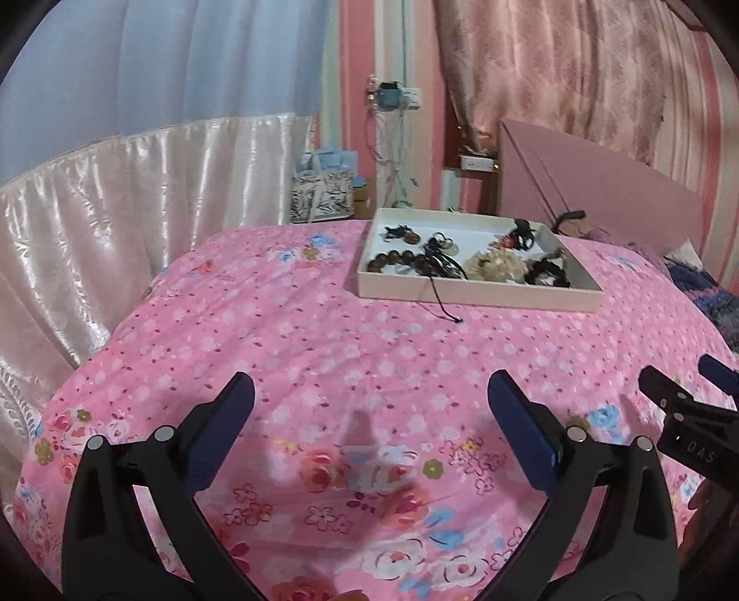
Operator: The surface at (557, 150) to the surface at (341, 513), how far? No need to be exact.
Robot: 57 in.
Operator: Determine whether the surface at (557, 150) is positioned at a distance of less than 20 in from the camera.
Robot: No.
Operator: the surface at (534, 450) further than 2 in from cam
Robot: Yes.
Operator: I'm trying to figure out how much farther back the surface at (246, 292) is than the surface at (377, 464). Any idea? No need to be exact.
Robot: 6 in.
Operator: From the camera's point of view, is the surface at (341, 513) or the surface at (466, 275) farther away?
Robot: The surface at (466, 275).
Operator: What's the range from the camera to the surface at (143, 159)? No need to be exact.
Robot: 11 in.
